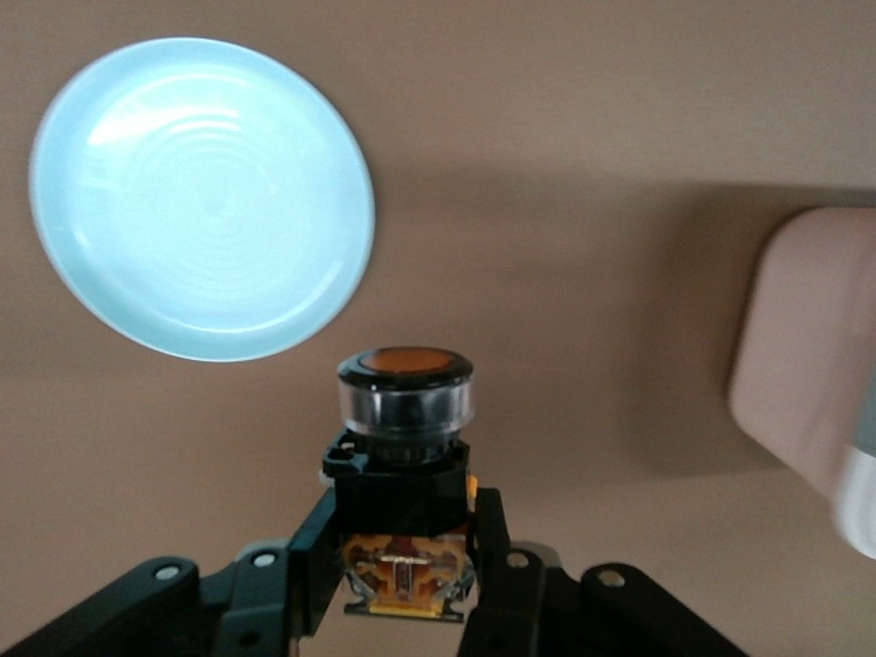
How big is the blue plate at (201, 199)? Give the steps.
Real size ≈ 18.9 cm
Edge pixels: (32, 199), (372, 199)
Size in the image = 372 - 32 = 340 px
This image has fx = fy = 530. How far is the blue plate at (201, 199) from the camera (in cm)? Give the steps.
Distance from the camera = focal length × real size / size in the image = 530 × 18.9 / 340 = 29.5 cm
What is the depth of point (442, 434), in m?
0.136
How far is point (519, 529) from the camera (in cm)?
46.4
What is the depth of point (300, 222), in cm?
33.6
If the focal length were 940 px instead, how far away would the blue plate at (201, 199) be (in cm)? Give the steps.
Distance from the camera = focal length × real size / size in the image = 940 × 18.9 / 340 = 52.3 cm
